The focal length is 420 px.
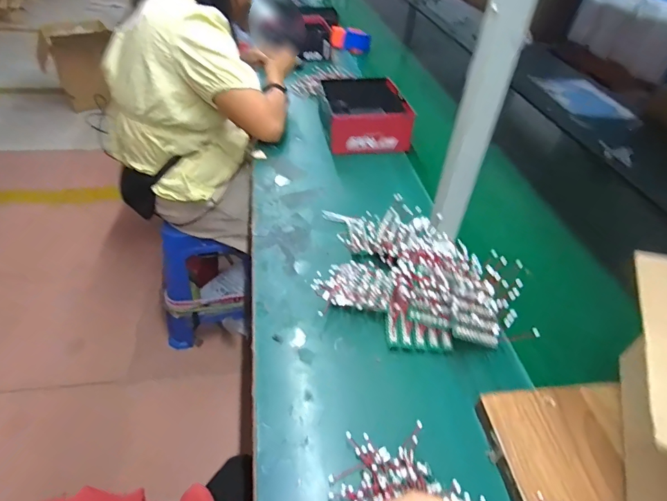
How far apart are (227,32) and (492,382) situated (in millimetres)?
865

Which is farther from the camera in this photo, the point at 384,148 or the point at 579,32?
the point at 579,32

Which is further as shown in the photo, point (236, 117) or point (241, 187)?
point (241, 187)

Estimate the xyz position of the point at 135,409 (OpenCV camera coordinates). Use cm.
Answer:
(-67.5, 54.1, 142.1)

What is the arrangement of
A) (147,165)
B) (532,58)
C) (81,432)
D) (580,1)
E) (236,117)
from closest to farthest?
(236,117), (147,165), (81,432), (532,58), (580,1)

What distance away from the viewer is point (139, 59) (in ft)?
2.950

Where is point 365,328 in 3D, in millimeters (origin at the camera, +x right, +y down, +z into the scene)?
(46, 110, 591)

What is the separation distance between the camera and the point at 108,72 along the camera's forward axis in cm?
98.3

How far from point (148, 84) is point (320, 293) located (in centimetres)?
67.3

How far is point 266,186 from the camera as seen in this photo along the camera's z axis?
2.759 ft

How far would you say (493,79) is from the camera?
0.551m

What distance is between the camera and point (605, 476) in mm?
424

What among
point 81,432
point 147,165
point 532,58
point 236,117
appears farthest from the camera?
point 532,58

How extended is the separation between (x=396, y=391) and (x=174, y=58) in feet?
2.605

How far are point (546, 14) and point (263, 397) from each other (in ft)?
8.142

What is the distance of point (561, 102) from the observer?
1270mm

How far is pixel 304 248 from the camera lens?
70.8 cm

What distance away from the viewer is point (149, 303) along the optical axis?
1.494 metres

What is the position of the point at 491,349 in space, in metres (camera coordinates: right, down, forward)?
(0.211, 0.133, 0.558)

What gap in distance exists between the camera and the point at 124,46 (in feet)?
3.080

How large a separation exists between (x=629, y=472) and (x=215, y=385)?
48.86 inches

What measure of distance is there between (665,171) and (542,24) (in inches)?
58.01

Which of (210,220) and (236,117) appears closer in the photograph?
(236,117)
